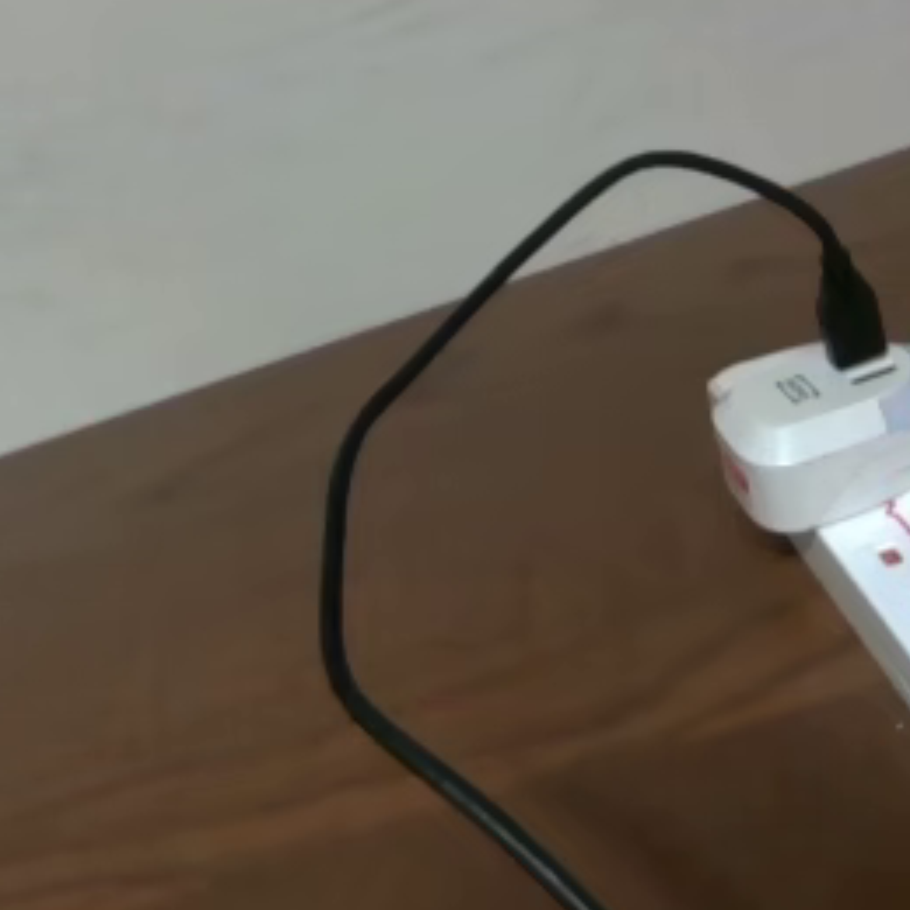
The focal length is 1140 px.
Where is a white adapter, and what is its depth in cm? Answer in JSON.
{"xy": [838, 439], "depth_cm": 32.1}
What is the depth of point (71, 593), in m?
0.492
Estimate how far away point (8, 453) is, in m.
0.641
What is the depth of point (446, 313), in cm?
60.8
